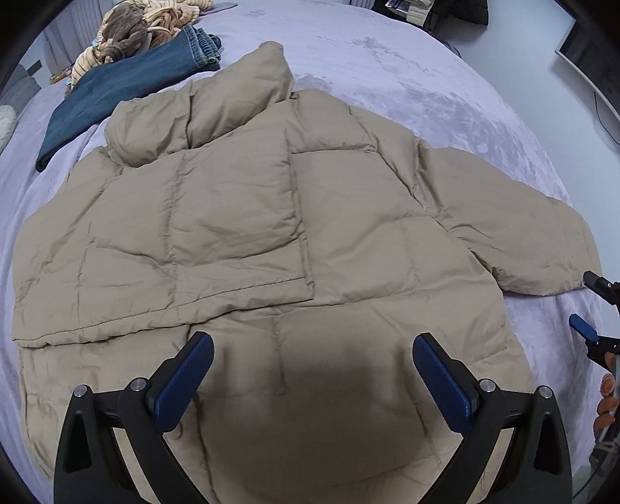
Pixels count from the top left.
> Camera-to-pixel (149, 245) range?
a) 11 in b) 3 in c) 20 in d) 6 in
d
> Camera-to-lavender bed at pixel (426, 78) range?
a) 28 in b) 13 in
b
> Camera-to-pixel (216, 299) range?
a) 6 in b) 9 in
a
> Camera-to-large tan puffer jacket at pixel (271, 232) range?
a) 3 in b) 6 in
b
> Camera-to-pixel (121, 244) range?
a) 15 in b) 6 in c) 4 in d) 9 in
b
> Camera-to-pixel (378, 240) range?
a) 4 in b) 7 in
b
